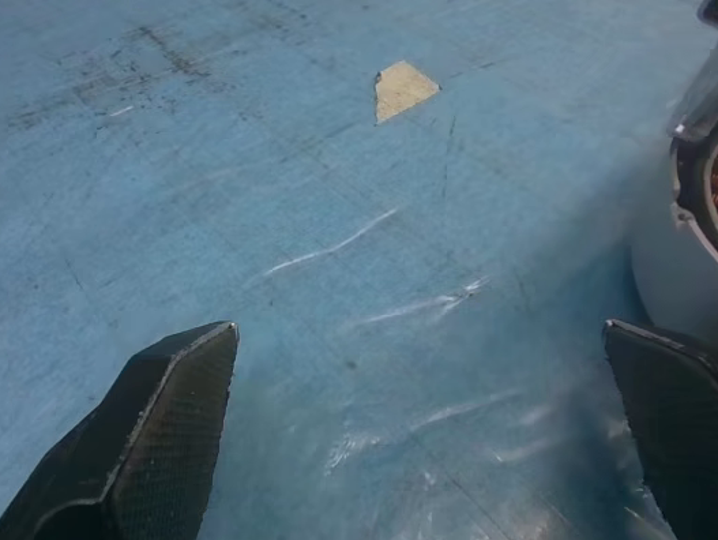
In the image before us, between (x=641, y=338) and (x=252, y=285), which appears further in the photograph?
(x=252, y=285)

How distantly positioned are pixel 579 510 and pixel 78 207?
15.1 cm

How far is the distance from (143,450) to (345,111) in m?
0.14

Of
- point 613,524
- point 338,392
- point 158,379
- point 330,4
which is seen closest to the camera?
point 158,379

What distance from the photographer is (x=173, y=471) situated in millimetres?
73

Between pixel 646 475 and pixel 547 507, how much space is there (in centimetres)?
1.8

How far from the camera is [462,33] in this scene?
0.21m

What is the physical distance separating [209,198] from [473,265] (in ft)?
0.26

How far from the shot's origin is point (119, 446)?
2.43 inches

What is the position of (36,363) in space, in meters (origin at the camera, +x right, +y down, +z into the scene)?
(-0.075, 0.022, 0.122)

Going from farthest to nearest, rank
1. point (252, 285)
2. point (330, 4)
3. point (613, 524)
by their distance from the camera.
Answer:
point (330, 4)
point (252, 285)
point (613, 524)

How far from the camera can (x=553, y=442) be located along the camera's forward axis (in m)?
0.10

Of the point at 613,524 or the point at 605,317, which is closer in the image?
the point at 613,524

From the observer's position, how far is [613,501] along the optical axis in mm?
95

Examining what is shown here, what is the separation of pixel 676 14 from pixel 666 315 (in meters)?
0.17

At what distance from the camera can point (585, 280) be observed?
0.421 feet

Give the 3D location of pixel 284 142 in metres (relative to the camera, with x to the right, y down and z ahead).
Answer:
(-0.024, -0.041, 0.173)

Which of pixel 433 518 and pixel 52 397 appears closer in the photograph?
pixel 433 518

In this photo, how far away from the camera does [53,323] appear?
13.0cm

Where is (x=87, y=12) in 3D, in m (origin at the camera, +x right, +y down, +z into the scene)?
(-0.120, -0.114, 0.241)

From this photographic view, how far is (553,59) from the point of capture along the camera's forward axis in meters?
0.20

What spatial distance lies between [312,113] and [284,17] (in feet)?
0.24

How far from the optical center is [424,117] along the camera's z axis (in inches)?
6.96
